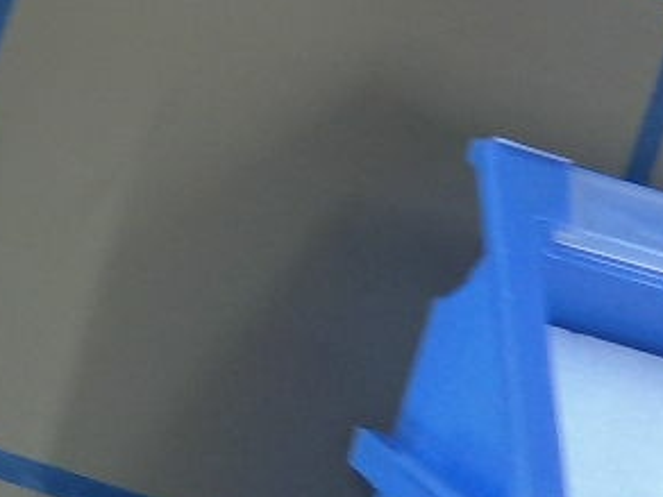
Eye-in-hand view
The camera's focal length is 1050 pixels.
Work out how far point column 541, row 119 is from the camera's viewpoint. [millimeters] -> 392 mm
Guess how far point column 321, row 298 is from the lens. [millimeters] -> 375 mm
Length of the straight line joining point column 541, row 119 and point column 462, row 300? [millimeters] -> 77 mm
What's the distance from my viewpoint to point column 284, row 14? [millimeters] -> 369 mm
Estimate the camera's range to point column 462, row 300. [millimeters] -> 364 mm
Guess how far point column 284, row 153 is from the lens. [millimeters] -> 370 mm
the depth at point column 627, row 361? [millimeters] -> 391 mm
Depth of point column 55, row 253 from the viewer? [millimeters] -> 353 mm
